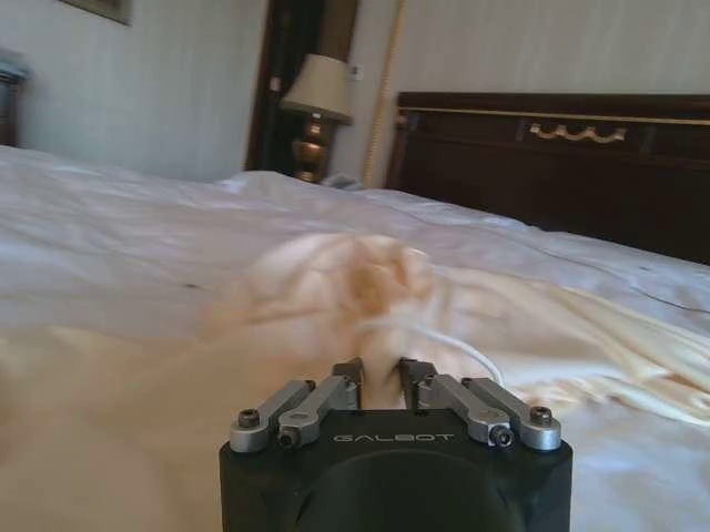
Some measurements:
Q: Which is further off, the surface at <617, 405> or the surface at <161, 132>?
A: The surface at <161, 132>.
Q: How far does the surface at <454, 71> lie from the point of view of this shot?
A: Around 2.16 meters.
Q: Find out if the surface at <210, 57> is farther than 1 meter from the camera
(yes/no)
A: Yes.
